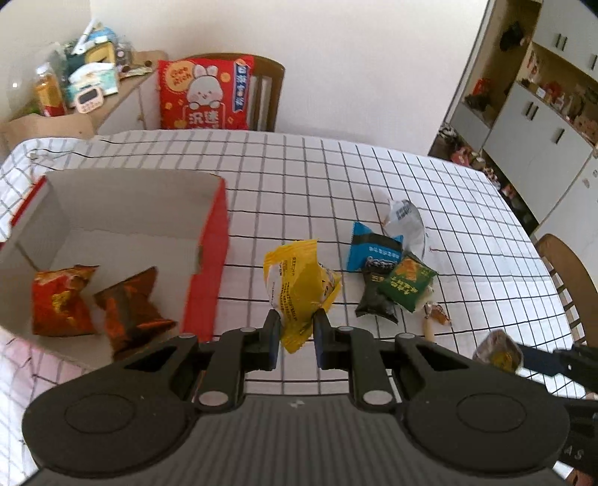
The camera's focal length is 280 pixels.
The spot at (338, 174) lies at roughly 480mm from the camera.
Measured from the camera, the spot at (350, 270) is 351mm away.
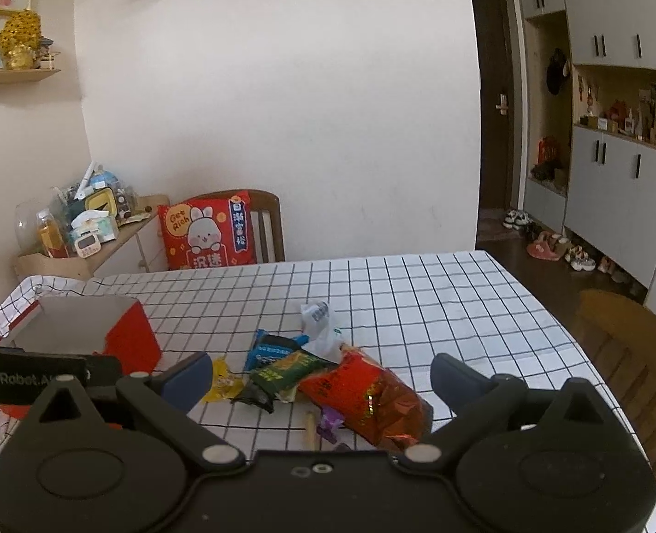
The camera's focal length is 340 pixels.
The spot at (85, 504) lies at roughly 34mm from the camera.
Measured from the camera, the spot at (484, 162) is 2662mm away.
